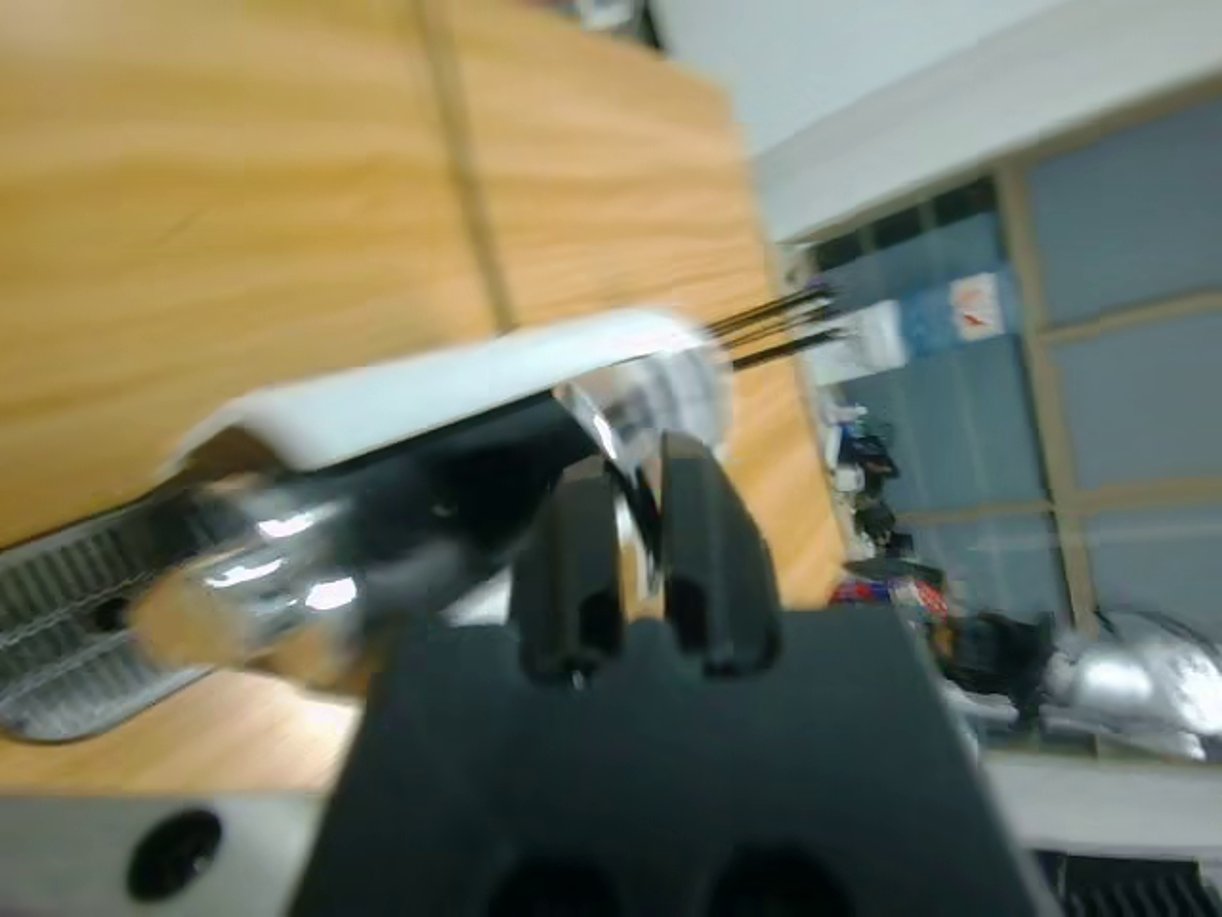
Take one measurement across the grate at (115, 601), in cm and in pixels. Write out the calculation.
Actual size ≈ 9.3 cm
Endpoints: (115, 511), (115, 725)
Size in the image = 725 - 511 = 214 px
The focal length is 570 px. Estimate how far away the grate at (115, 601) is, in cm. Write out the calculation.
Distance = focal length * actual size / size in the image = 570 * 9.3 / 214 = 24.8 cm
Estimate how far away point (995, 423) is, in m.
2.26
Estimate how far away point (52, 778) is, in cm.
23.8
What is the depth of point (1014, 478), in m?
2.29
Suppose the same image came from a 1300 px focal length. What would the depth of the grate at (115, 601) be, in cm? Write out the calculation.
Distance = focal length * actual size / size in the image = 1300 * 9.3 / 214 = 56.5 cm
